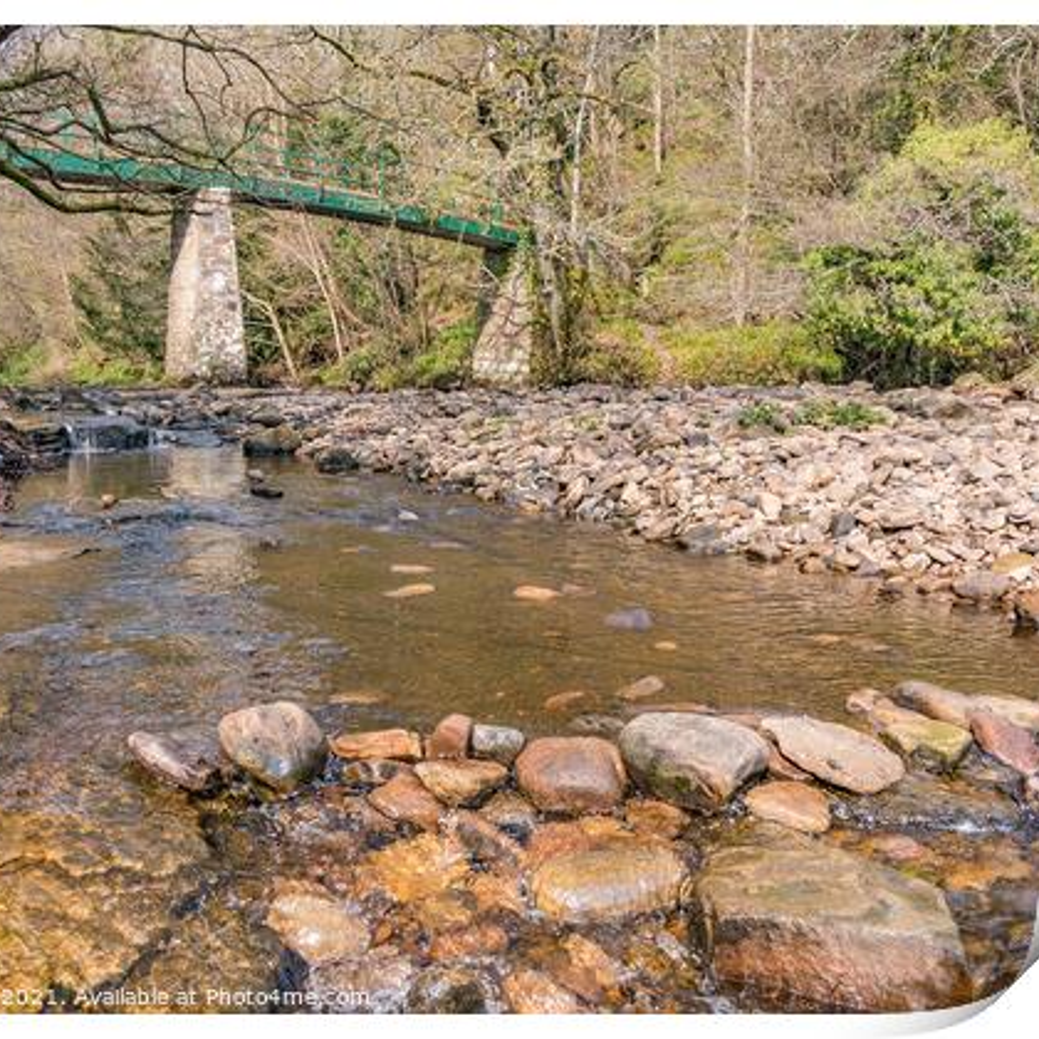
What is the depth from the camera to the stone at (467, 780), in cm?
236.9
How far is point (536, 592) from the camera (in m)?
4.312
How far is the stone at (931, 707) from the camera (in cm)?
293.4
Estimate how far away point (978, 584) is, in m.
4.398
